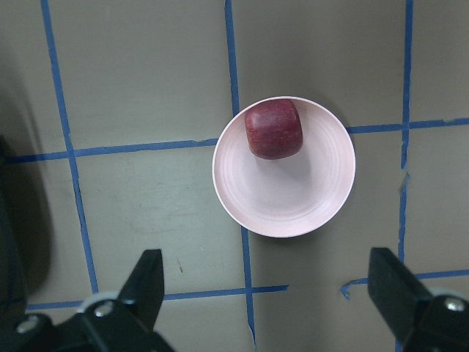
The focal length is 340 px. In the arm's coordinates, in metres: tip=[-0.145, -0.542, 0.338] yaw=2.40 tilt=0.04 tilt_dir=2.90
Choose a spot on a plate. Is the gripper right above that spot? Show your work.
Plate: pixel (286, 197)
Going straight down, the gripper lands at: (246, 158)
Offset right in the picture ≈ 0.057 m
Offset up in the picture ≈ -0.058 m
Picture right, in the arm's axes = (cos(yaw), sin(yaw)) = (cos(2.40), sin(2.40)) = (-0.737, 0.675)
Picture up, in the arm's axes = (-sin(yaw), cos(yaw)) = (-0.675, -0.737)
Move = offset right × picture right + offset up × picture up = 0.057 × (-0.737, 0.675) + (-0.058) × (-0.675, -0.737) = (-0.003, 0.081) m
Goal = tip + move = (-0.145, -0.542) + (-0.003, 0.081) = (-0.148, -0.461) m
Distance to move = √((-0.003)² + 0.081²) = 0.081 m
Lined up (within 0.02 m)? 0.081 ≥ 0.02, so no
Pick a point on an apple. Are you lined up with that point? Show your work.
Apple: pixel (274, 131)
Going straight down, the gripper lands at: (246, 158)
Offset right in the picture ≈ 0.032 m
Offset up in the picture ≈ 0.042 m
Picture right, in the arm's axes = (cos(yaw), sin(yaw)) = (cos(2.40), sin(2.40)) = (-0.737, 0.675)
Picture up, in the arm's axes = (-sin(yaw), cos(yaw)) = (-0.675, -0.737)
Move = offset right × picture right + offset up × picture up = 0.032 × (-0.737, 0.675) + 0.042 × (-0.675, -0.737) = (-0.052, -0.009) m
Goal = tip + move = (-0.145, -0.542) + (-0.052, -0.009) = (-0.197, -0.551) m
Distance to move = √((-0.052)² + (-0.009)²) = 0.053 m
Lined up (within 0.02 m)? 0.053 ≥ 0.02, so no
